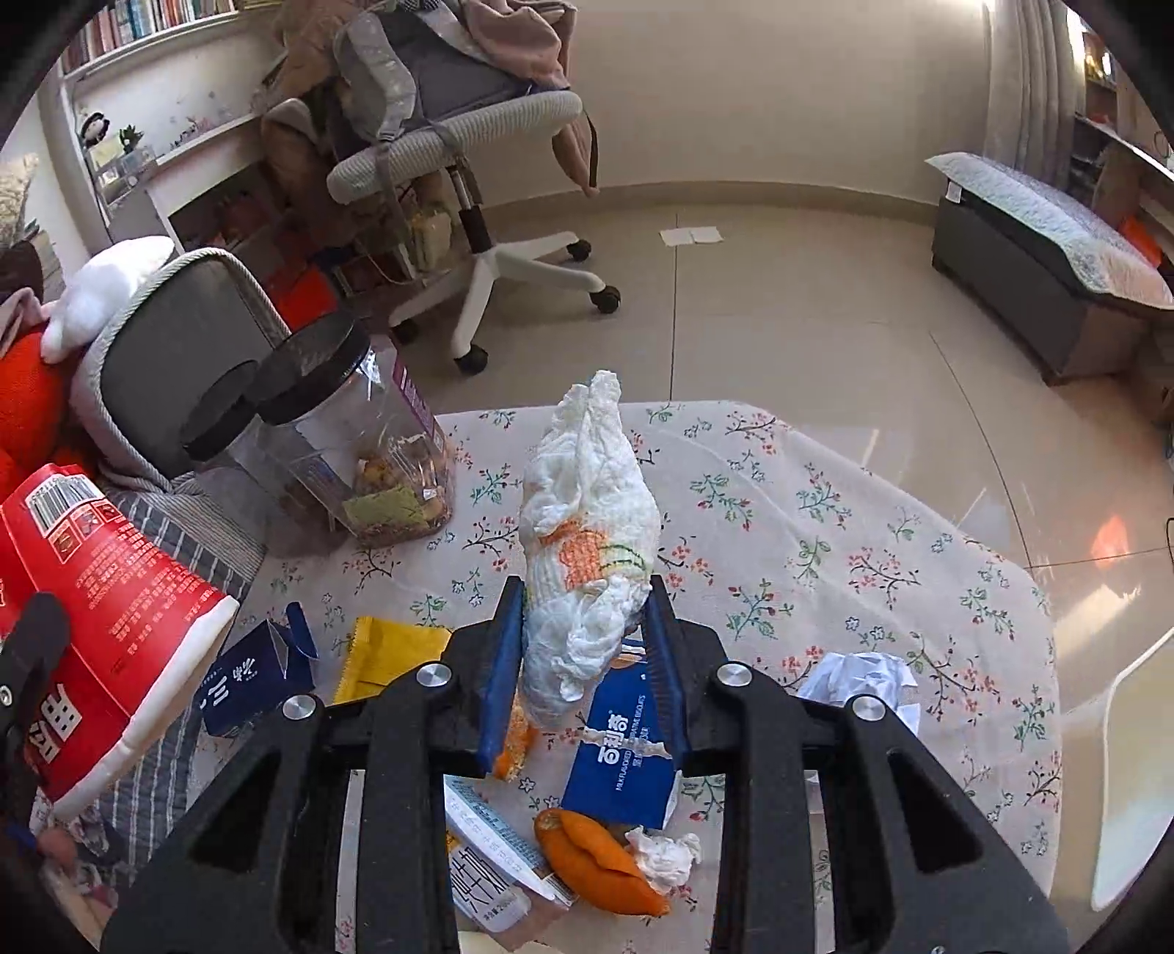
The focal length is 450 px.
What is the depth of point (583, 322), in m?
0.953
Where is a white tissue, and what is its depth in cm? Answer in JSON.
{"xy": [666, 859], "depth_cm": 15.8}
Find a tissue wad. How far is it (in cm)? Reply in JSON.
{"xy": [588, 528], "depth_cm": 10.7}
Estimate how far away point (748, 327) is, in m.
0.850
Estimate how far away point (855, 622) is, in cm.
23.4
